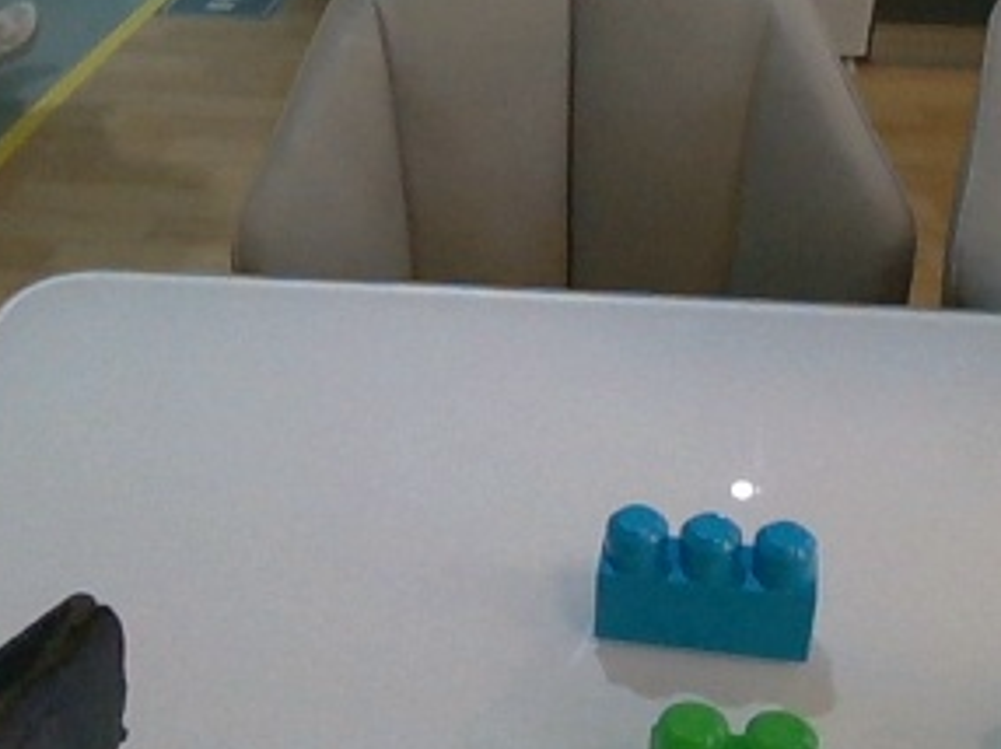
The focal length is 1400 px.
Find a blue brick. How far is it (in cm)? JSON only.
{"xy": [698, 589], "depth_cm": 59.9}
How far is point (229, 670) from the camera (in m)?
0.61
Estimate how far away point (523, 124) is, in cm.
99.7
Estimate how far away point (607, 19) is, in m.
0.98
